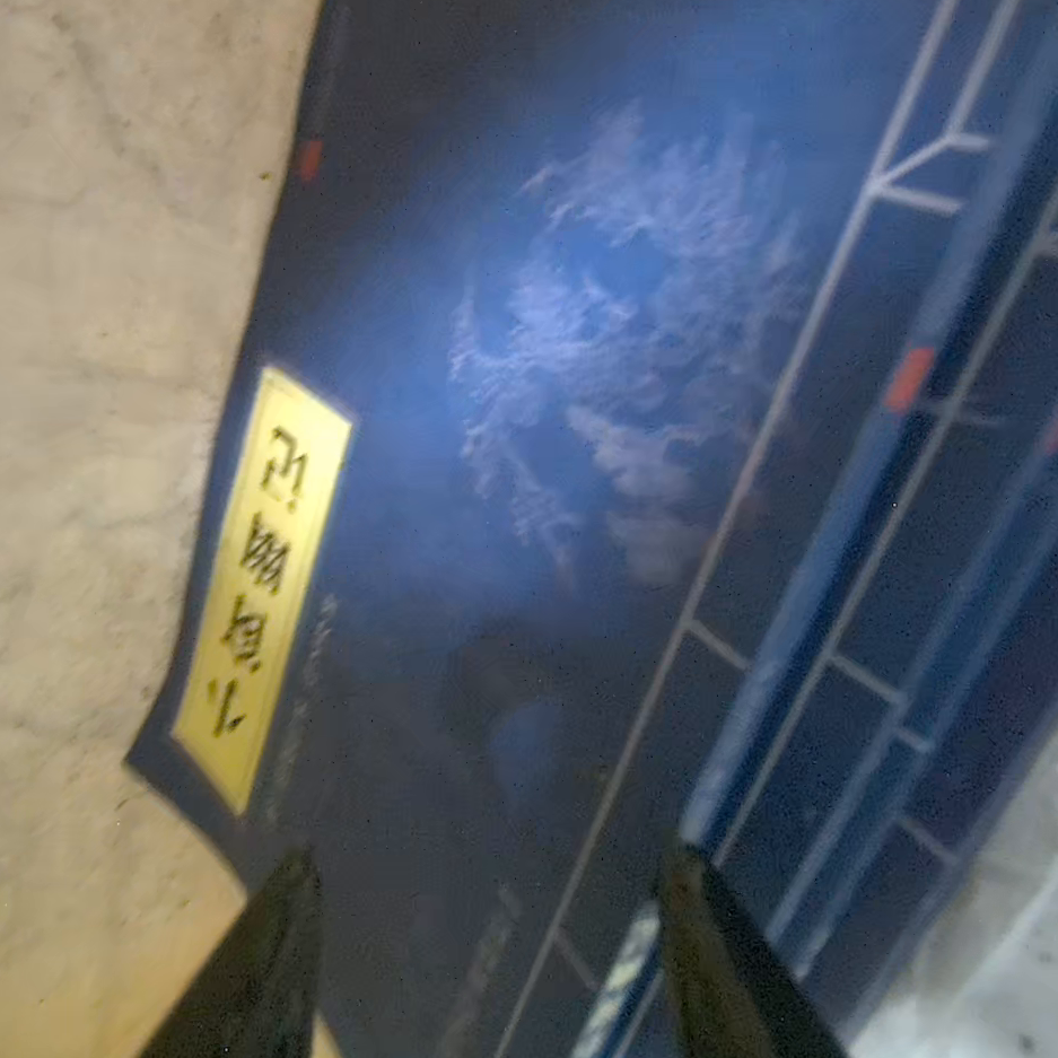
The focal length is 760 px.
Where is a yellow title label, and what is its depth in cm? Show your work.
Location: (296, 430)
Opposite edges: (207, 775), (309, 391)
Apparent size = √((309 - 207)² + (775 - 391)²) = 397 px
True size ≈ 9.4 cm
Depth = focal length × true size / apparent size = 760 × 9.4 / 397 = 18.0 cm
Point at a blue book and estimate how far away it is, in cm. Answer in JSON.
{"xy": [643, 199], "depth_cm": 10.9}
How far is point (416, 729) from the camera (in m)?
0.143
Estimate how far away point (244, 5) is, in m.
0.159
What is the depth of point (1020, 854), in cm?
11.4
